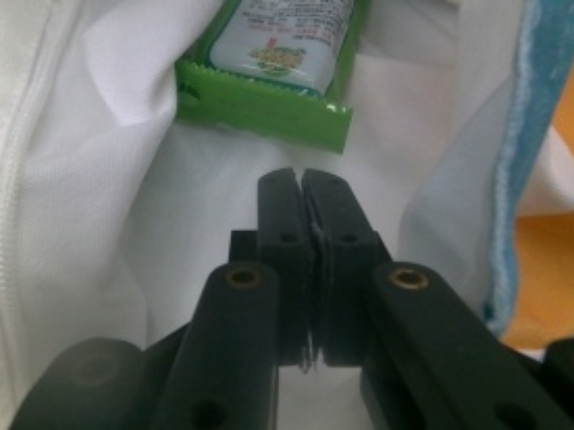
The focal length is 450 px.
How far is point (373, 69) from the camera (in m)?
0.19
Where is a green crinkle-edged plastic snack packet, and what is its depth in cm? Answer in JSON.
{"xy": [265, 71], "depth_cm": 16.0}
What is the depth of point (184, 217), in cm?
18.1
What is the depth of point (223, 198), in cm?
18.2
